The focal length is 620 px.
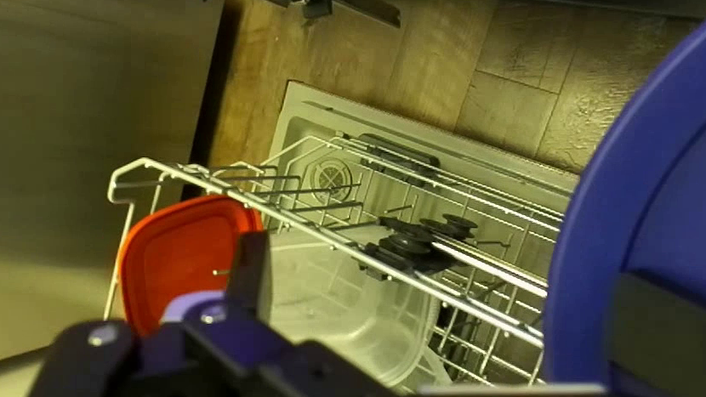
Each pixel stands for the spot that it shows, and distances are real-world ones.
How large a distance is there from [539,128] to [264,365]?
1055 millimetres

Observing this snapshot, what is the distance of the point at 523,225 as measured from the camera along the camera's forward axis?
0.895 m

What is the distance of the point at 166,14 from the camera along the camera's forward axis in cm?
117.9

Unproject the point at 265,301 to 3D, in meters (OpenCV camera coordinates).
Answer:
(-0.019, 0.023, 0.136)

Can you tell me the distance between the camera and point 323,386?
0.088m

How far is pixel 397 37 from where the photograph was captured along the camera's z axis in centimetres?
120.4

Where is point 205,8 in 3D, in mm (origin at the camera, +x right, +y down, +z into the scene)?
(-303, -389, 1263)

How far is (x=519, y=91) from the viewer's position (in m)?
1.097

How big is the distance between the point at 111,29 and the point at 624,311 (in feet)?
3.630

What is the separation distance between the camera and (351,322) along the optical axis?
0.509 meters

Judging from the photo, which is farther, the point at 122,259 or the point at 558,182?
the point at 558,182

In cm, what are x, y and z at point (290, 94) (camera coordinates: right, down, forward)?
(-11.2, -18.5, 110.4)

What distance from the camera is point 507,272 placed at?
1.566 feet

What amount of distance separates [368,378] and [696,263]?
0.087 meters

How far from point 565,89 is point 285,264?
0.685m

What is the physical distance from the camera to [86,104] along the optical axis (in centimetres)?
109.0

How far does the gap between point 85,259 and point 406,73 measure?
2.393ft

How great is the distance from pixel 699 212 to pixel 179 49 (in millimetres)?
1223

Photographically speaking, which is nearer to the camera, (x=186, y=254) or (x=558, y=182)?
(x=186, y=254)

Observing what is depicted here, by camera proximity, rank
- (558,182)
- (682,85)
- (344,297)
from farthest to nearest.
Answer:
(558,182), (344,297), (682,85)

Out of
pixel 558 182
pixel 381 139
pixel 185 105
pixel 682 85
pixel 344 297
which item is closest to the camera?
pixel 682 85

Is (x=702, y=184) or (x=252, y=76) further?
(x=252, y=76)

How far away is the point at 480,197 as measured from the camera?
92.7 centimetres
